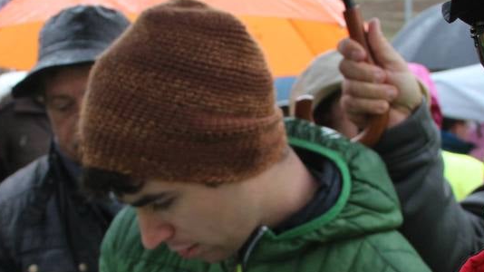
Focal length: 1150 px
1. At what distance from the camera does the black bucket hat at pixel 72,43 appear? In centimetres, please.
Around 264.1 cm.
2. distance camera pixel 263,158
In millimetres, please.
Around 1919 mm.
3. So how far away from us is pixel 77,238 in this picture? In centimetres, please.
Around 249.4 cm.
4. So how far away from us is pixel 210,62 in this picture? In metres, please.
Around 1.878 m.
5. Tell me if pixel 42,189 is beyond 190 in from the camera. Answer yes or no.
No.
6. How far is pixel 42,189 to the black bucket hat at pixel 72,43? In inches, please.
Around 14.1 in.
